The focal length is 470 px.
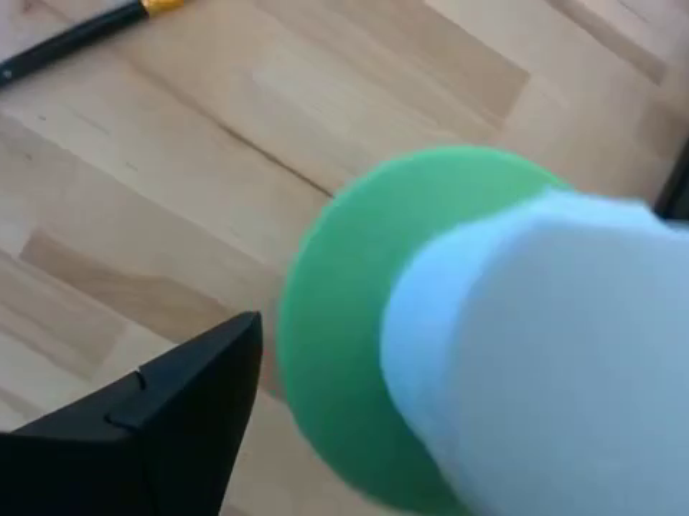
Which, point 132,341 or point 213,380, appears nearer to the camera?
point 213,380

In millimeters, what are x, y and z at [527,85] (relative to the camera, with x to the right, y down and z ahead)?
(81, -76, 201)

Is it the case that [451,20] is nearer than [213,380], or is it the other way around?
[213,380]

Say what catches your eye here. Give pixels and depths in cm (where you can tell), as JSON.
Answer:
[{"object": "white cap", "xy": [583, 360]}, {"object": "green paint bottle", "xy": [355, 273], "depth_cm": 6.0}]

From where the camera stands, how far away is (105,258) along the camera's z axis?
18.3 centimetres

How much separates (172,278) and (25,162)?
0.230 feet

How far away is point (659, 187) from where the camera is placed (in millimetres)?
205

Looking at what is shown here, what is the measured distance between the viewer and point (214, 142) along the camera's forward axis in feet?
0.616

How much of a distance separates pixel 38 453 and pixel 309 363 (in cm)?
2.9

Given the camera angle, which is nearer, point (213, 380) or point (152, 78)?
point (213, 380)

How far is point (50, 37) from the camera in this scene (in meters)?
0.182

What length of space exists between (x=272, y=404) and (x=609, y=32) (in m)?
0.221

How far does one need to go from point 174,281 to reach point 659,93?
22.9cm

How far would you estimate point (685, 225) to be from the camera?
0.186 metres

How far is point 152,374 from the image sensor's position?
7.4cm

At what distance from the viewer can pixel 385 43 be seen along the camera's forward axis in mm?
196

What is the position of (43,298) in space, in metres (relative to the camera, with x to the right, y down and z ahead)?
(-0.113, 0.015, 0.180)

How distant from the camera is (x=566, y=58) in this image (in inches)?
7.99
